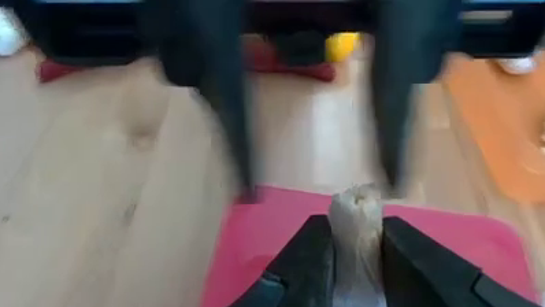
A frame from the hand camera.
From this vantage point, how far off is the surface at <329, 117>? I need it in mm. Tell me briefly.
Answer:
Around 437 mm.
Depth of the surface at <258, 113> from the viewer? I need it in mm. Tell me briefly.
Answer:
Roughly 436 mm from the viewpoint.
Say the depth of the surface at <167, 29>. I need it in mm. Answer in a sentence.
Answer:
Its depth is about 133 mm.
